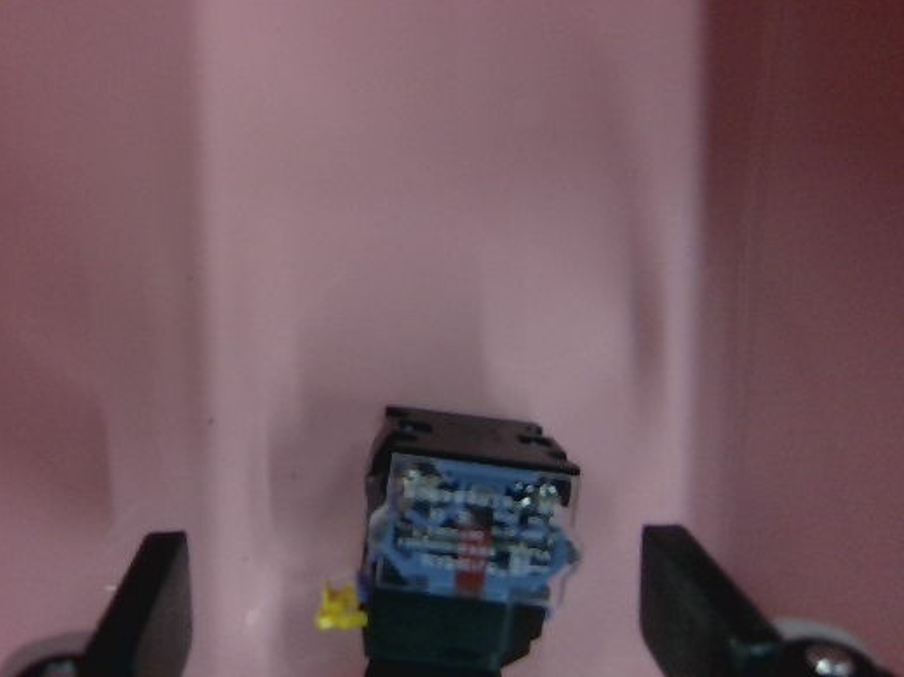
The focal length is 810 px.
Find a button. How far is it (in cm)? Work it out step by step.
Pixel: (472, 522)
Endpoints: (364, 539), (575, 562)
Apparent span = sqrt((575 - 364)^2 + (562 - 539)^2) = 212 px
Real span: about 3.7 cm
Depth = focal length * real span / apparent span = 810 * 3.7 / 212 = 14.1 cm
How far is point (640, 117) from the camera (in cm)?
15.8
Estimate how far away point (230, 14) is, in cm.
15.6
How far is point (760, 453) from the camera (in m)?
0.166
